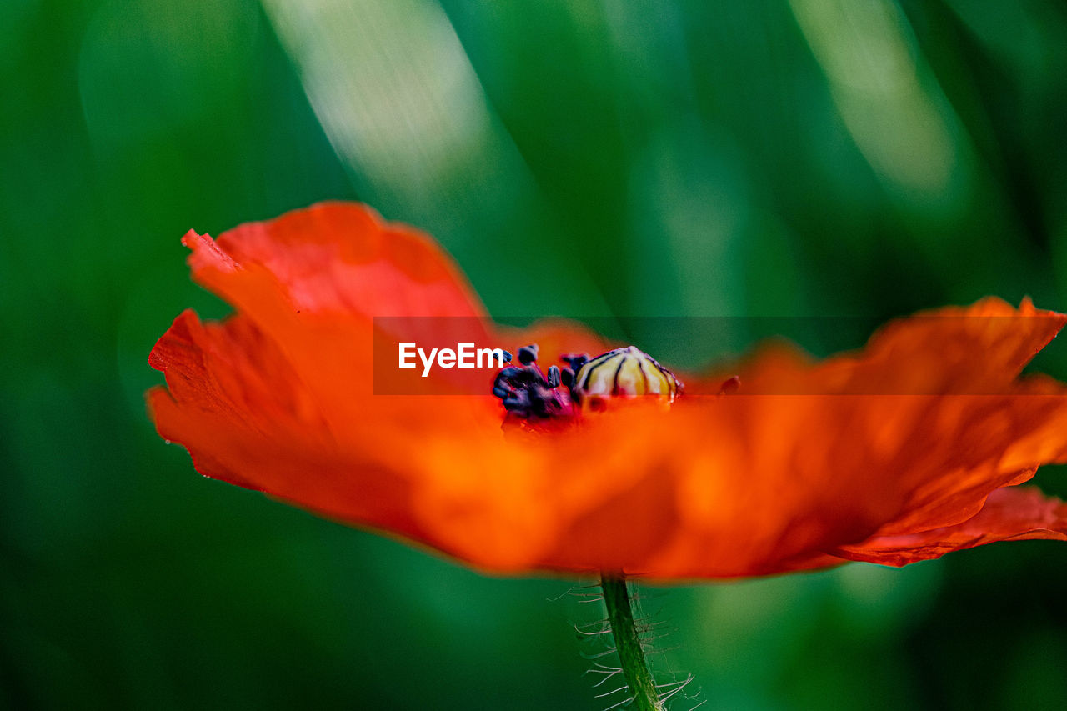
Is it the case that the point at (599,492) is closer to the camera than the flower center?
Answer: yes
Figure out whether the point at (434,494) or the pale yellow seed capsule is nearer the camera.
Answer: the point at (434,494)
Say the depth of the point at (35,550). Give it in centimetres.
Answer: 16.2 cm
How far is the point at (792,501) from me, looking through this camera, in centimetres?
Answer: 8.8 cm
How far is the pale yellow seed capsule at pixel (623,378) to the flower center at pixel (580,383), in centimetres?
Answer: 0.4 cm
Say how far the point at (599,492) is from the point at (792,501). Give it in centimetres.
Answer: 1.2 cm
